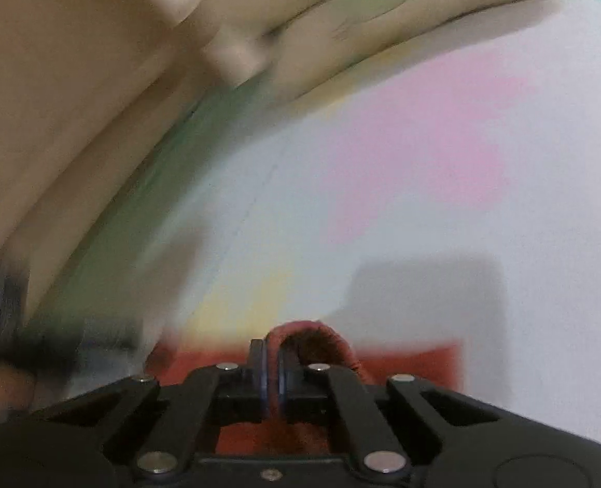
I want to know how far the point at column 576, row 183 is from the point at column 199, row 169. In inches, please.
24.7
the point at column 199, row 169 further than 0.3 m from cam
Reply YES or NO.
YES
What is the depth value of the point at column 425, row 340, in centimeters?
20.4
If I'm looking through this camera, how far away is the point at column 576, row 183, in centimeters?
19.9
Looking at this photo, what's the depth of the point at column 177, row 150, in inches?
37.0
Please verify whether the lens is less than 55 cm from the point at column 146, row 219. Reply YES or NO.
NO
